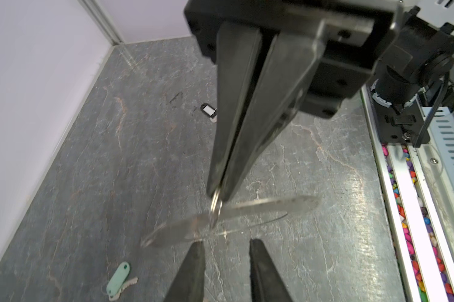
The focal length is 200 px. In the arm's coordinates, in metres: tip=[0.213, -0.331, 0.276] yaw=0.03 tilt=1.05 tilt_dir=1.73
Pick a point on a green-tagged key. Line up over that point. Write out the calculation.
Green-tagged key: at (115, 283)
Spot straight below the gripper: (263, 267)
Offset right in the image ≈ -0.250 m
Offset up in the image ≈ -0.021 m
Image right, in the arm's axes = (cos(yaw), sin(yaw)) = (cos(0.03), sin(0.03)) = (1.000, 0.030)
Image up, in the arm's axes = (-sin(yaw), cos(yaw)) = (-0.030, 1.000)
Move = offset right * image right + offset up * image up = -0.250 * (1.000, 0.030) + (-0.021) * (-0.030, 1.000) = (-0.249, -0.029) m
New position = tip + move = (0.213, -0.331) + (-0.249, -0.029) = (-0.036, -0.360) m
Distance to move = sqrt((-0.249)^2 + (-0.029)^2) = 0.251 m
Already lined up (within 0.02 m)? 0.251 >= 0.02, so no
